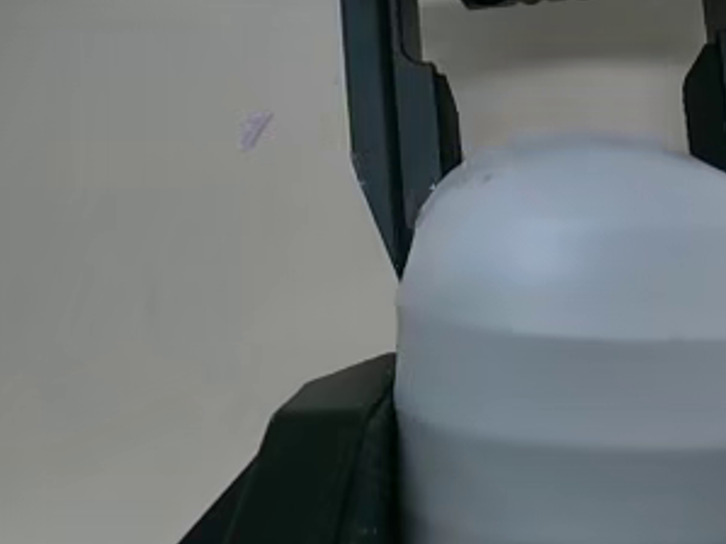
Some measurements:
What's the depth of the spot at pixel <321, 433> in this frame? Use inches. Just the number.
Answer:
3.0
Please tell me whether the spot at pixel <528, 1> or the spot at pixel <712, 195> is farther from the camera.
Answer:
spot at pixel <528, 1>
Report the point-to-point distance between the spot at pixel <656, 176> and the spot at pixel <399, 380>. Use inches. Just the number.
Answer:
1.1
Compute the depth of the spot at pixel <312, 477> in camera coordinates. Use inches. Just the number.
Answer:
2.8
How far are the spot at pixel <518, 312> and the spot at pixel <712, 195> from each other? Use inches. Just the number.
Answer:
0.8
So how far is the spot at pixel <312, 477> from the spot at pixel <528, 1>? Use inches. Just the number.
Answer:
5.1
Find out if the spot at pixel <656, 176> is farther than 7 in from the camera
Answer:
No
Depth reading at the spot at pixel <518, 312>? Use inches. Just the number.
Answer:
3.0
